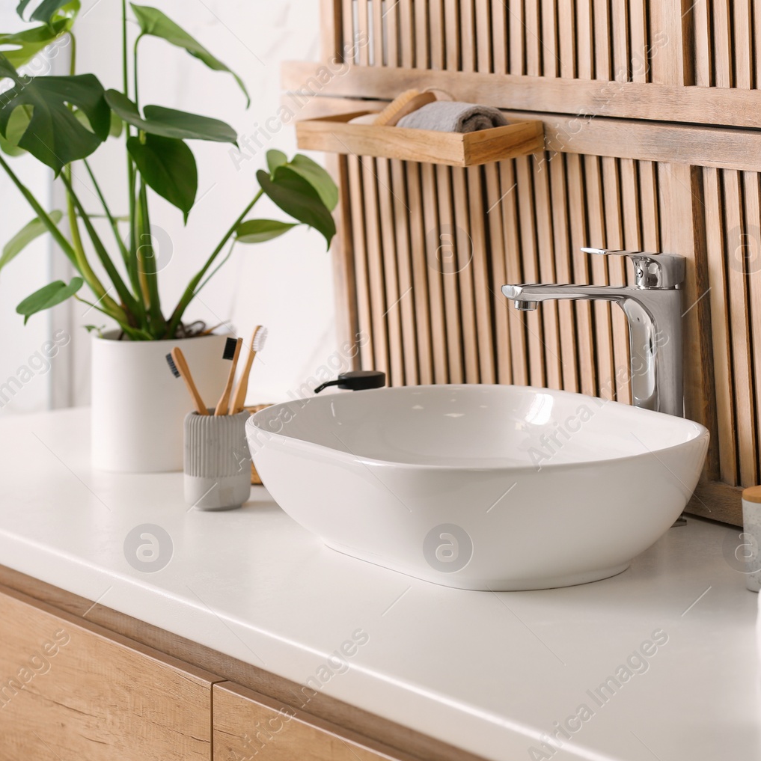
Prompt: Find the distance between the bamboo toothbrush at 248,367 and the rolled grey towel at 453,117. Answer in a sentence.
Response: The direct distance between the bamboo toothbrush at 248,367 and the rolled grey towel at 453,117 works out to 0.38 m.

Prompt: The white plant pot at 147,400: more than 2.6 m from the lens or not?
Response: no

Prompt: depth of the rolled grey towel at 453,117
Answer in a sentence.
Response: The z-distance from the camera to the rolled grey towel at 453,117 is 1.93 m.

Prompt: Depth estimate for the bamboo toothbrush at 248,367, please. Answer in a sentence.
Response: Relative to the camera, the bamboo toothbrush at 248,367 sits at a depth of 2.02 m.

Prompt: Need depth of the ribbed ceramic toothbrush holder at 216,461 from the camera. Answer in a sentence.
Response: The scene depth at the ribbed ceramic toothbrush holder at 216,461 is 1.96 m.

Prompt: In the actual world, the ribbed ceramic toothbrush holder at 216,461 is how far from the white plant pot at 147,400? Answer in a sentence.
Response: The distance of the ribbed ceramic toothbrush holder at 216,461 from the white plant pot at 147,400 is about 0.21 m.

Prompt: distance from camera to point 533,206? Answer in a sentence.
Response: Measured from the camera, point 533,206 is 2.02 m away.

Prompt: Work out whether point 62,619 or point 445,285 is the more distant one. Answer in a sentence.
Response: Of point 62,619 and point 445,285, the one sitting further away is point 445,285.

